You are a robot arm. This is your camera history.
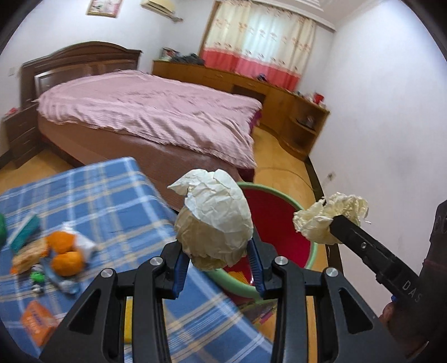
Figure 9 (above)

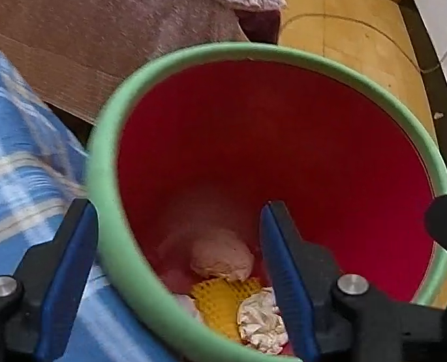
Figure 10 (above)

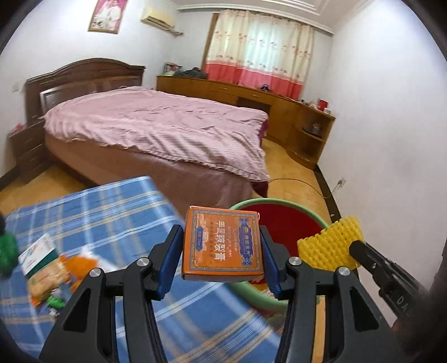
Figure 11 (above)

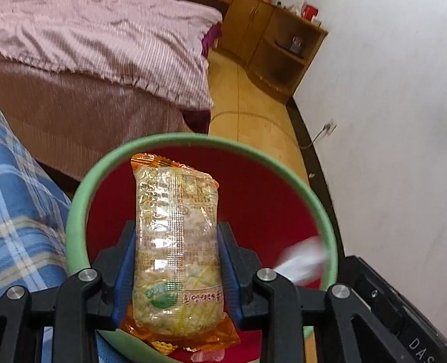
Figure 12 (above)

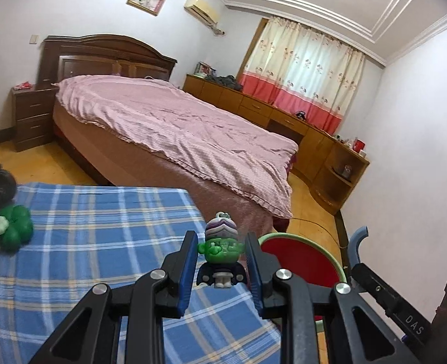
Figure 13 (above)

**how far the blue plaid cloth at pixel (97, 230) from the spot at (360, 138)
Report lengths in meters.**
~3.23m.

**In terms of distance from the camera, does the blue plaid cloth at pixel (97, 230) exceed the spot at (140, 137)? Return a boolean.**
False

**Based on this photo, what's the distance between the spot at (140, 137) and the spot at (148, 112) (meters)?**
~0.45m.

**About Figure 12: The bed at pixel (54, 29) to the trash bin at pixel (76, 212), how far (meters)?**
~0.67m.

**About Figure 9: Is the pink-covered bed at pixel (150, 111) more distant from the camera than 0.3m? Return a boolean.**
True

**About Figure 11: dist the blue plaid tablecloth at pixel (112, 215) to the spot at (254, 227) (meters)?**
~0.29m.

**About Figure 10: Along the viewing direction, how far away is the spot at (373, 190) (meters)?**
~0.33m.

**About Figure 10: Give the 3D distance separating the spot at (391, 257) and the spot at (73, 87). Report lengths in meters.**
~0.61m.

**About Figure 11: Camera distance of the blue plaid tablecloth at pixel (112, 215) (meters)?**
~0.28m.

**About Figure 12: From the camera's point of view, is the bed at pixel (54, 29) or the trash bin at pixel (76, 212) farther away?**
The bed.

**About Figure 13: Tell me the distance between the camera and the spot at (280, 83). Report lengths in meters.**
~2.93m.

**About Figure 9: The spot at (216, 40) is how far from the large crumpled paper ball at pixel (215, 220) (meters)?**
~3.48m.

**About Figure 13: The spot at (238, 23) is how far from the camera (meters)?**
~2.90m.

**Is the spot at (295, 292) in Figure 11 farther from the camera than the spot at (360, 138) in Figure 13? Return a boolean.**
False

